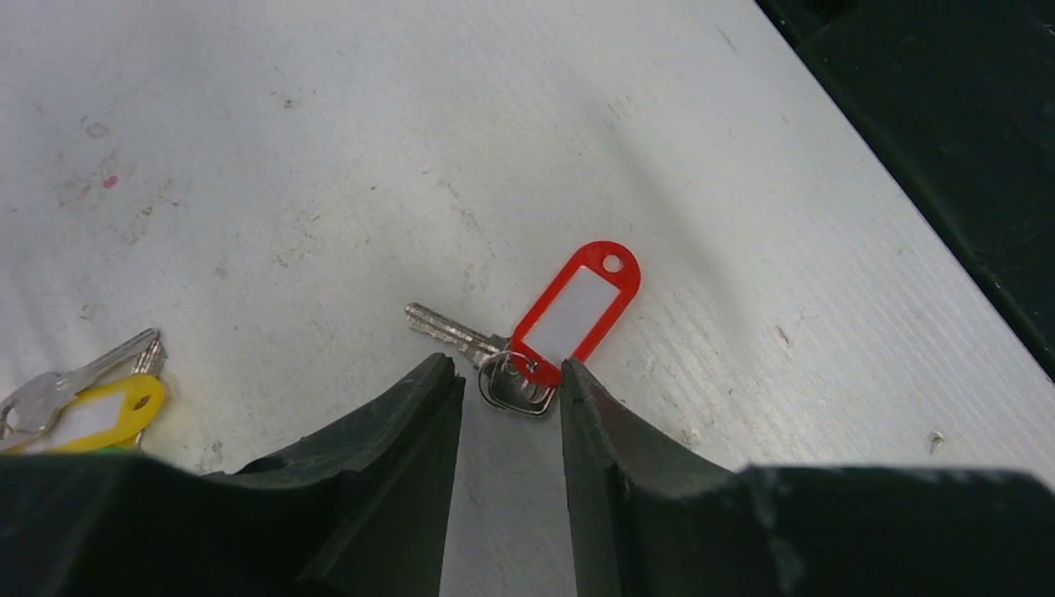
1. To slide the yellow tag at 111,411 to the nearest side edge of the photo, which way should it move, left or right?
Left
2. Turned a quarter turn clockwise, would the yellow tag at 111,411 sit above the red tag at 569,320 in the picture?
Yes
